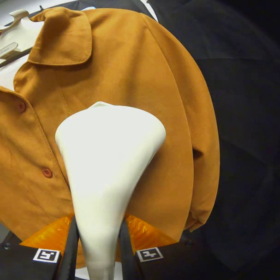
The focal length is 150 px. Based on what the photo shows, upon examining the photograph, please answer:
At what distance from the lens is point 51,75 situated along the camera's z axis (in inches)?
4.88

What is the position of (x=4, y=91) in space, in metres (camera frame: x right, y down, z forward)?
(-0.146, -0.069, 0.112)

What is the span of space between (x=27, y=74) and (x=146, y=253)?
0.695 ft

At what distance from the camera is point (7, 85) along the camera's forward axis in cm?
11.9

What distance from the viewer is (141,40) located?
0.14 meters

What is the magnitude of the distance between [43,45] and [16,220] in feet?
1.06

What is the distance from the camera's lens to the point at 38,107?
13.4cm

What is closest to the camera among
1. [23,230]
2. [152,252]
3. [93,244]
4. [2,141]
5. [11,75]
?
[152,252]

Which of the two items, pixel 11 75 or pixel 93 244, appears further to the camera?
pixel 11 75

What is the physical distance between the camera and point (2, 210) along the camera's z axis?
0.507ft

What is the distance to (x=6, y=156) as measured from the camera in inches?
5.66

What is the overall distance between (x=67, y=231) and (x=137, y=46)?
0.690 feet

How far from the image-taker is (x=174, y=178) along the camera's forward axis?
7.46 inches

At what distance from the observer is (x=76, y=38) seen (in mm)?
108

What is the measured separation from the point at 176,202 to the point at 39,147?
0.648ft

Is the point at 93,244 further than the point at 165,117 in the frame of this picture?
No

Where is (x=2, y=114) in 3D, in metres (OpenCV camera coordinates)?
(-0.162, -0.041, 0.124)

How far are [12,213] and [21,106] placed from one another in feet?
0.73

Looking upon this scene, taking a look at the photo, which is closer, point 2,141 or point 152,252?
point 152,252

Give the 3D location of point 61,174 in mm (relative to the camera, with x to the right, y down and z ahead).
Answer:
(-92, 47, 157)

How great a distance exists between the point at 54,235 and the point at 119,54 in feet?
0.65

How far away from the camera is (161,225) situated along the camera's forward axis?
20.0 centimetres

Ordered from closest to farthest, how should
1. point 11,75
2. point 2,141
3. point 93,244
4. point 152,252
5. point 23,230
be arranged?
point 152,252 < point 93,244 < point 11,75 < point 2,141 < point 23,230
